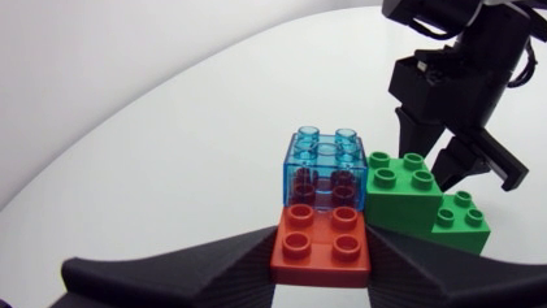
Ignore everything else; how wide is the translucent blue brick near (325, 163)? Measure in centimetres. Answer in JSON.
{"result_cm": 3.1}
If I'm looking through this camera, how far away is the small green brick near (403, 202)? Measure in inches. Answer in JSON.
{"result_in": 4.3}
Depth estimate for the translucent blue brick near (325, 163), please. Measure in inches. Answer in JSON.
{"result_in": 4.4}
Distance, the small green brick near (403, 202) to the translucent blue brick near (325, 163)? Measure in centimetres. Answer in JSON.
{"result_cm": 3.4}
